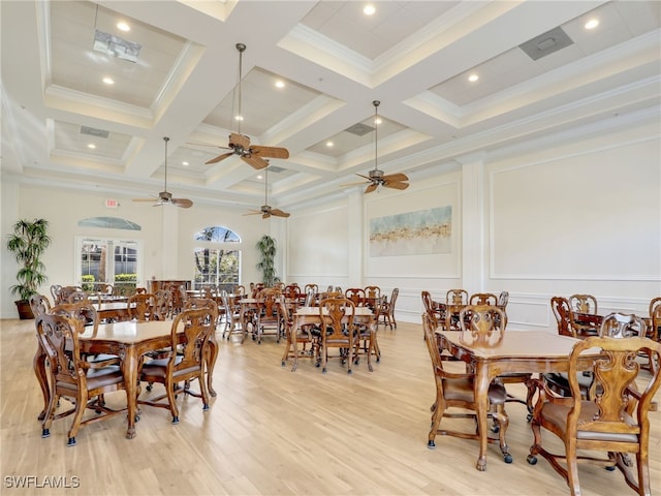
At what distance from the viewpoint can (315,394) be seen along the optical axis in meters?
3.97

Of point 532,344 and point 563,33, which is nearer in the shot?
point 532,344

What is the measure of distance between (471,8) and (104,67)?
17.8 ft

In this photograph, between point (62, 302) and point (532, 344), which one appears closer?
point (532, 344)

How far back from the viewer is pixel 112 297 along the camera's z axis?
7.91m

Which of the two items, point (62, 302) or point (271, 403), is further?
point (62, 302)

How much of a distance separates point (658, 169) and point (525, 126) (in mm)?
2141

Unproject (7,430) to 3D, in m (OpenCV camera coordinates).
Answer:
(-2.73, 1.54, 3.02)

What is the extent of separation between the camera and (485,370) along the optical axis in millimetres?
2457

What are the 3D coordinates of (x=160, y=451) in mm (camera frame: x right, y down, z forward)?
(-1283, 1532, 2689)

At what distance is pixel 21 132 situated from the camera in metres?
7.26

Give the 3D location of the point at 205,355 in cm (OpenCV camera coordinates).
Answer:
(-129, 111, 366)

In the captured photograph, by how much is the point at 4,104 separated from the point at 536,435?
8578 millimetres

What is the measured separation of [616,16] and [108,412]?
7.28 meters

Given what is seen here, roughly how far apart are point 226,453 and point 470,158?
740 centimetres

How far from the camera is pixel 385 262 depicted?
1005 centimetres

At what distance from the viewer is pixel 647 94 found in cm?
542

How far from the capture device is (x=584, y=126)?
636 cm

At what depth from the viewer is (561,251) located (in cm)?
662

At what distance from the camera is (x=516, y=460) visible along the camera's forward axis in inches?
102

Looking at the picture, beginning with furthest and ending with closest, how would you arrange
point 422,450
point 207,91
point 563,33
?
point 207,91
point 563,33
point 422,450

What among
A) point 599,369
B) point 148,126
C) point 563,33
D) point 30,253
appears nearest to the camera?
point 599,369

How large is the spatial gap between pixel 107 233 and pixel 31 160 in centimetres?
280
